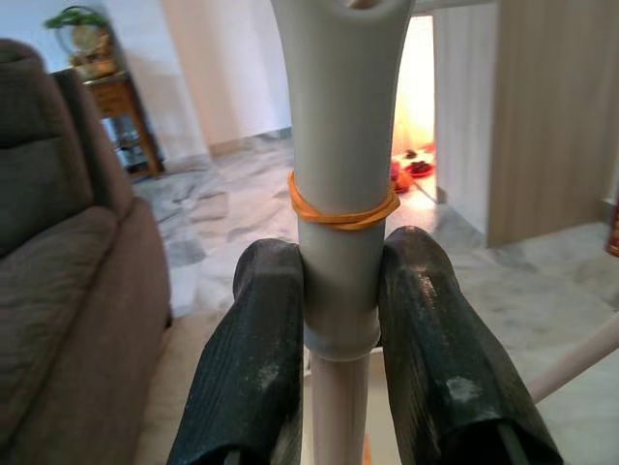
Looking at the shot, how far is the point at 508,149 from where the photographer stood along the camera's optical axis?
3.964 feet

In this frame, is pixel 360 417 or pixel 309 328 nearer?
pixel 309 328

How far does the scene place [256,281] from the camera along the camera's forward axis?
77 mm

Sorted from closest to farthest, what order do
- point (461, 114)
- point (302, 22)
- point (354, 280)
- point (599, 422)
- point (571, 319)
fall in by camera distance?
1. point (302, 22)
2. point (354, 280)
3. point (599, 422)
4. point (571, 319)
5. point (461, 114)

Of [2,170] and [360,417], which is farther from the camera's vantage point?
[2,170]

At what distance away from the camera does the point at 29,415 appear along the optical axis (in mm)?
510

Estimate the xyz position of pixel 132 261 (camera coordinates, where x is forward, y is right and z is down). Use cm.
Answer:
(95.3, -44.3, 7.3)

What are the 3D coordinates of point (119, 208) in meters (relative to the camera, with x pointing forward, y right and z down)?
(1.008, -0.501, -0.057)

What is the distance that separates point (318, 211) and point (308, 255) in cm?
1.2

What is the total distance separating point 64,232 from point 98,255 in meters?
0.096

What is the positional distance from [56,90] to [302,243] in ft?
3.489

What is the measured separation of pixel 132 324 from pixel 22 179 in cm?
39.2

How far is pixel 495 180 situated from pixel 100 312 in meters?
1.164

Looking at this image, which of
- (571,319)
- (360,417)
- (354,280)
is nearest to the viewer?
(354,280)

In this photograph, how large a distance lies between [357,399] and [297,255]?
0.182ft

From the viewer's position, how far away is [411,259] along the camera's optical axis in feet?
0.268

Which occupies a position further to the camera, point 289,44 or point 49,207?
point 49,207

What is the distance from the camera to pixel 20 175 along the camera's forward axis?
84.9 cm

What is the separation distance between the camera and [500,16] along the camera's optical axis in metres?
1.010

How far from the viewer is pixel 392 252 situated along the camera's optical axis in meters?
0.088

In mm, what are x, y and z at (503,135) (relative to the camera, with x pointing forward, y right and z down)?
(1181, 571, -288)

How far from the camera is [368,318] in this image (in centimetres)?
9.8

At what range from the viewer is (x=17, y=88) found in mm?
837
